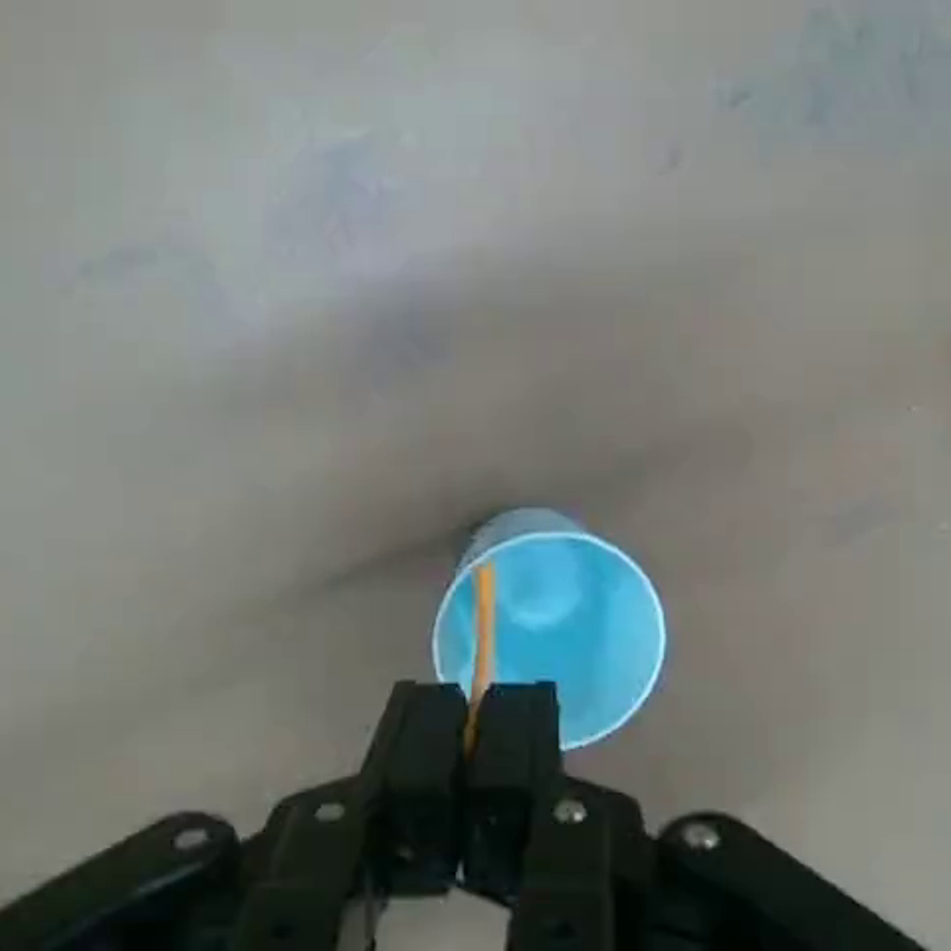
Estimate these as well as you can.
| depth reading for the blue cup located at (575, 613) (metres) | 0.328 |
